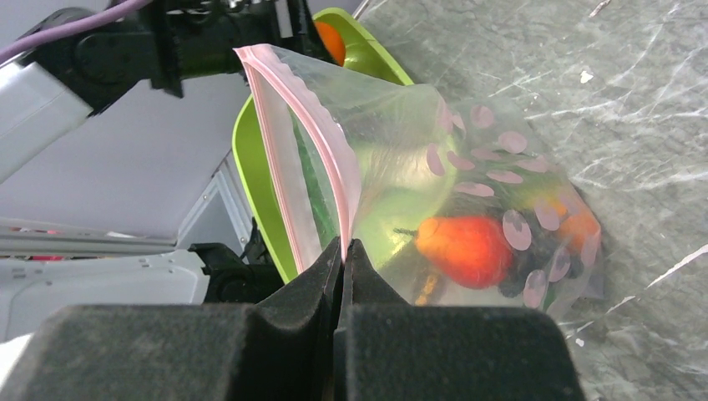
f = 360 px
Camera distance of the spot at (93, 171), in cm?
61.0 centimetres
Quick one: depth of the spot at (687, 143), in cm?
31.0 centimetres
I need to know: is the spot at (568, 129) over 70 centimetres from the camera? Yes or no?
no
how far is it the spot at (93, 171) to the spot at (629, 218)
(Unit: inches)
29.8 inches
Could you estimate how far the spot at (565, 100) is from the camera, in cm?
37.2 centimetres
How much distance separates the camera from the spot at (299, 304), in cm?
7.9 centimetres
